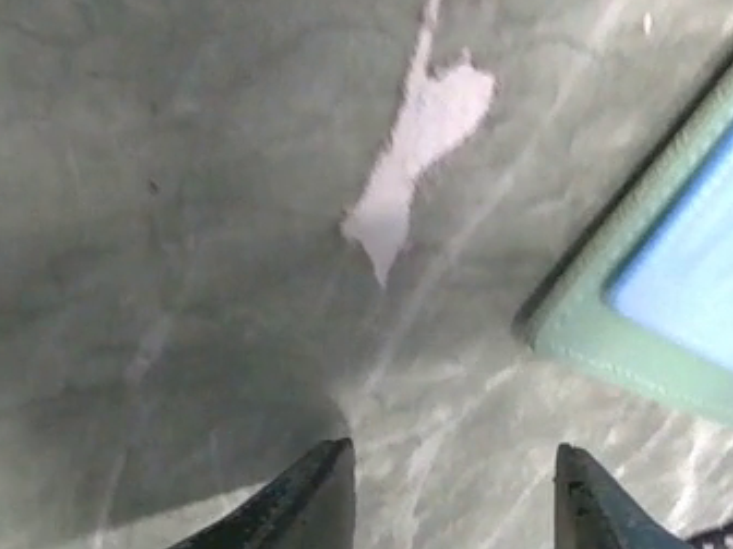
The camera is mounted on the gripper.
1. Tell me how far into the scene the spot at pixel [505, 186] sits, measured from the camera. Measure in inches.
approximately 5.3 inches
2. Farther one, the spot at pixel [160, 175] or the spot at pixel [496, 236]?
the spot at pixel [496, 236]
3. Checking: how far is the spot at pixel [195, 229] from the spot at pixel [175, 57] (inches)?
approximately 0.9 inches
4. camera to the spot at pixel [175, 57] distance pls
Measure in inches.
approximately 4.1 inches
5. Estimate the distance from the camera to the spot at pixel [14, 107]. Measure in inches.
approximately 3.9 inches
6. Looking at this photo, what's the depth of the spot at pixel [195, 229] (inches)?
approximately 4.6 inches
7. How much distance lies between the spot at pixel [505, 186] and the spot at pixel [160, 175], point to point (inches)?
approximately 1.9 inches
